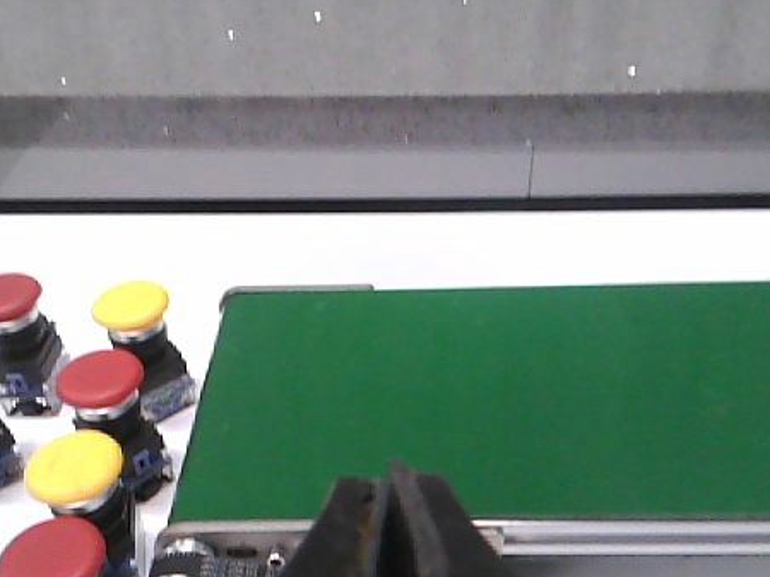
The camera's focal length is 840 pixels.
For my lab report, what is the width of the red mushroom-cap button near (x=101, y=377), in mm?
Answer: 38 mm
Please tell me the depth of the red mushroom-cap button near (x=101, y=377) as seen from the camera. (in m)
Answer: 0.385 m
